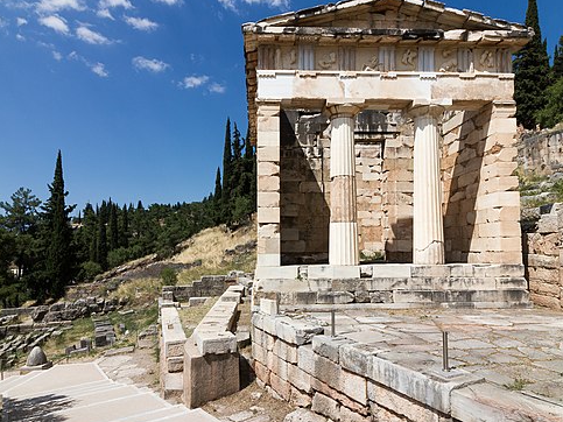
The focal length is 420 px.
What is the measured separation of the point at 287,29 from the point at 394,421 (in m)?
8.24

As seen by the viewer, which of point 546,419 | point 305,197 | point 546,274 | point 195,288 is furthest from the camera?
point 195,288

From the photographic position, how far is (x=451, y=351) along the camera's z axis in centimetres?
492

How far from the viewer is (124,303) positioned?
27087 millimetres

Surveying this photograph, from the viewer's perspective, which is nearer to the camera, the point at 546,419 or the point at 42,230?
the point at 546,419

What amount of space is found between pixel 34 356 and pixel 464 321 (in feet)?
46.7

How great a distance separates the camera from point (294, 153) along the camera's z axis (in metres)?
13.3

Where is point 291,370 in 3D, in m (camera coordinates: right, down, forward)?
(0.14, 2.12, 5.60)

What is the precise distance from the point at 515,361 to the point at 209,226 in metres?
48.0

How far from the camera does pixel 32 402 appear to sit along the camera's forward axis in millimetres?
8552

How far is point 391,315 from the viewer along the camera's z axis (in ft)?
25.5

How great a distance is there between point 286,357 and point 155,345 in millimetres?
9327

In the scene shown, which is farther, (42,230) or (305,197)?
(42,230)

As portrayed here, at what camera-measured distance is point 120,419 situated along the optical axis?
5.83 meters

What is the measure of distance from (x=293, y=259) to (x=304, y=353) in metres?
7.21

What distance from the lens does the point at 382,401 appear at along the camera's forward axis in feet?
13.2

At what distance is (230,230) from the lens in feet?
143

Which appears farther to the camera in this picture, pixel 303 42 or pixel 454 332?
pixel 303 42

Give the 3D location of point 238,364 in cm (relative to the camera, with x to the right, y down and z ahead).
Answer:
(-66, 232, 632)

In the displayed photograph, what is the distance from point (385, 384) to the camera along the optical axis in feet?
13.0

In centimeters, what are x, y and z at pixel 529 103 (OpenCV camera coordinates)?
(1966, -856, 3326)

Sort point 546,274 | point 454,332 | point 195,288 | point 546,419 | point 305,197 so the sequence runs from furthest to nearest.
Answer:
point 195,288 > point 305,197 > point 546,274 > point 454,332 > point 546,419

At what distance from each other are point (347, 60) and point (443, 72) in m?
2.31
